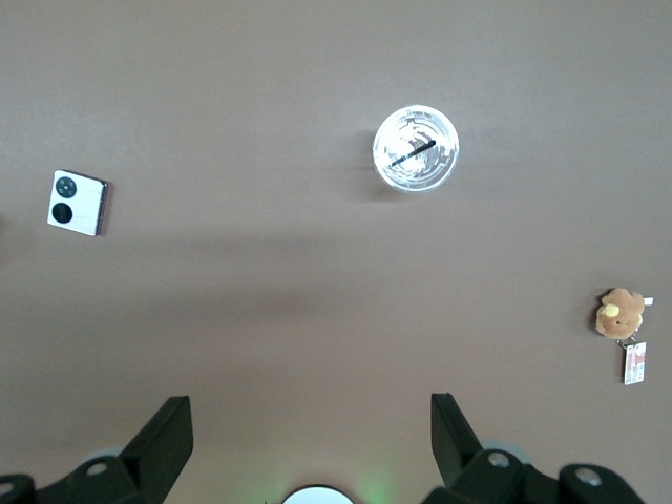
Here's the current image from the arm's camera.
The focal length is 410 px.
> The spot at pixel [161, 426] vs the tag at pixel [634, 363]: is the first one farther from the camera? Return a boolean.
false
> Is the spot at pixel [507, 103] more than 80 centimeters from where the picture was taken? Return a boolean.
false
